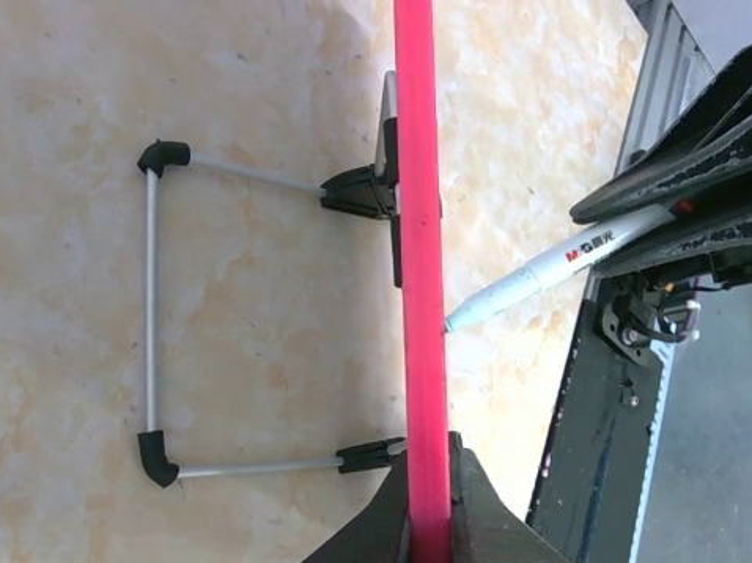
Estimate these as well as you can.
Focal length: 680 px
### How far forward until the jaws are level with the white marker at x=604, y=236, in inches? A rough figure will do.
3 inches

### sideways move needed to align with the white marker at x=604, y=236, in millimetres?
47 millimetres right

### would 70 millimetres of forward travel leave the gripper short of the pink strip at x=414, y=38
no

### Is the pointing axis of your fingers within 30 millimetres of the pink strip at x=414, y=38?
no

